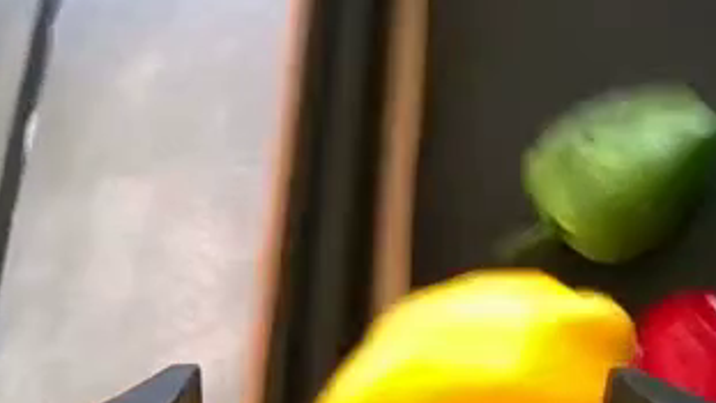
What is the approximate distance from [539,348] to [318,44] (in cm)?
11.8

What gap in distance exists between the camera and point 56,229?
1468 mm

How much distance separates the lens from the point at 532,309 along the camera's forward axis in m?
0.135

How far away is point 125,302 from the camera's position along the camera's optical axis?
131.9 centimetres

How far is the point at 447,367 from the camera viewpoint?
131 millimetres

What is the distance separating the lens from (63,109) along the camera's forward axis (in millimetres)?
1592

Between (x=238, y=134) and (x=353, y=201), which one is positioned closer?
(x=353, y=201)

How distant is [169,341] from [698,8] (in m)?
1.166

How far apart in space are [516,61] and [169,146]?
127.4 cm

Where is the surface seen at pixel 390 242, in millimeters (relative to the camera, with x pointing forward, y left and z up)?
(193, -8, -11)

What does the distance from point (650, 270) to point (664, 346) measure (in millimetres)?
30

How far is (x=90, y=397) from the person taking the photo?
127.4 centimetres

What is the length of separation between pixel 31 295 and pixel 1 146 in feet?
1.423

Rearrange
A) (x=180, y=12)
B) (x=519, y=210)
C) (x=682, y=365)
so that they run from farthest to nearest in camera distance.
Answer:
(x=180, y=12)
(x=519, y=210)
(x=682, y=365)

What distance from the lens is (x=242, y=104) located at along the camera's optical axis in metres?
1.362

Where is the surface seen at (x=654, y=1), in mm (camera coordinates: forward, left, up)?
(189, -73, 49)

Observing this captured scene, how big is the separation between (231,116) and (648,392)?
1.309m

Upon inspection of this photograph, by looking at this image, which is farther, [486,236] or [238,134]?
[238,134]

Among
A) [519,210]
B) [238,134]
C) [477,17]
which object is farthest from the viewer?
[238,134]

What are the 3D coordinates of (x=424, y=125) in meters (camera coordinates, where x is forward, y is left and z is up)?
(0.205, -0.018, 0.020)

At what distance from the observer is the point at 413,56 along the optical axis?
21.4 centimetres

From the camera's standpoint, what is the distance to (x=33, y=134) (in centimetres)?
160.9

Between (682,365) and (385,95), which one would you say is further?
(385,95)
